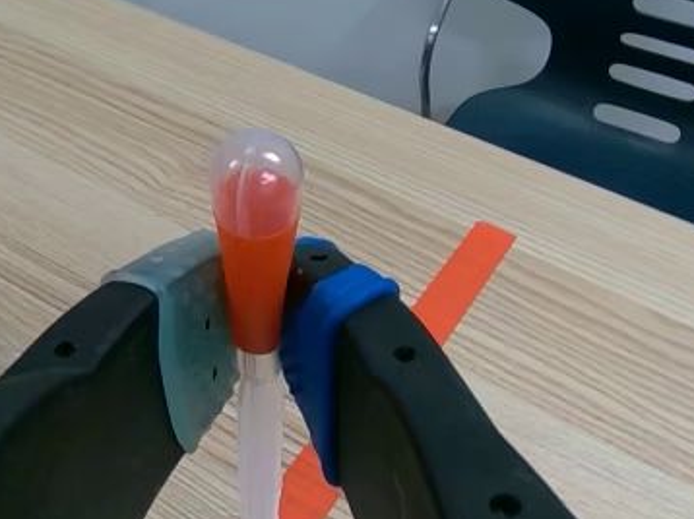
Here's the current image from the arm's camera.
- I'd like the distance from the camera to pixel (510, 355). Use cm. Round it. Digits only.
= 30
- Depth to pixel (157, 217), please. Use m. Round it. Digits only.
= 0.34
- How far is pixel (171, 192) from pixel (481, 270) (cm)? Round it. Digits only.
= 15
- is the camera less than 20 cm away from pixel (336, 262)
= Yes.
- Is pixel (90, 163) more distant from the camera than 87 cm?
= No.
